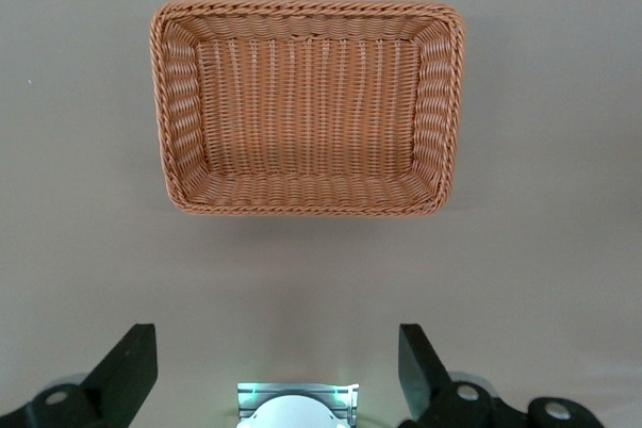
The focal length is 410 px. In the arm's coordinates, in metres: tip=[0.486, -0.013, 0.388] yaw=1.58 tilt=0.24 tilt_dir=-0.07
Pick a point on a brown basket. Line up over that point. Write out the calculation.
Brown basket: at (302, 108)
Going straight down, the gripper lands at: (301, 129)
Offset right in the picture ≈ 0.003 m
Offset up in the picture ≈ 0.027 m
Picture right, in the arm's axes = (cos(yaw), sin(yaw)) = (cos(1.58), sin(1.58)) = (-0.009, 1.000)
Picture up, in the arm's axes = (-sin(yaw), cos(yaw)) = (-1.000, -0.009)
Move = offset right * picture right + offset up * picture up = 0.003 * (-0.009, 1.000) + 0.027 * (-1.000, -0.009) = (-0.027, 0.003) m
Target = tip + move = (0.486, -0.013) + (-0.027, 0.003) = (0.459, -0.010) m
Length of the move = sqrt((-0.027)^2 + 0.003^2) = 0.027 m
Lined up before the move (within 0.02 m)? 0.027 >= 0.02, so no
